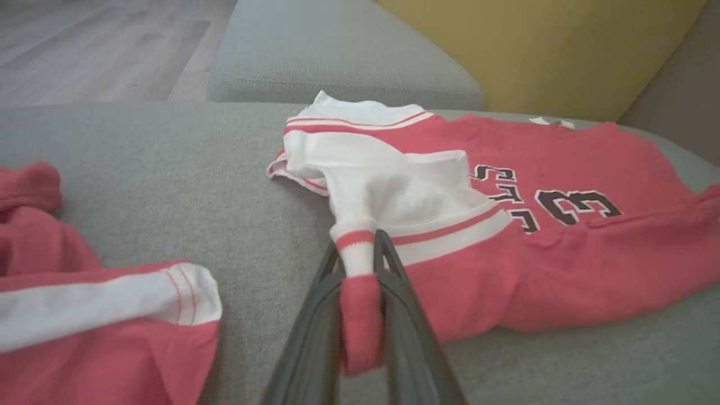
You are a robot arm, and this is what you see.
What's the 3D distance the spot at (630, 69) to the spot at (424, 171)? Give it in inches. 26.0 in
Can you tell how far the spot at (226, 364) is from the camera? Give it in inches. 4.7 in
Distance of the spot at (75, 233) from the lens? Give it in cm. 13.5 cm
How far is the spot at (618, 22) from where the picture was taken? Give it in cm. 43.9 cm
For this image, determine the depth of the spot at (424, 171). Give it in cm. 16.0 cm
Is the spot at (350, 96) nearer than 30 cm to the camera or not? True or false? False
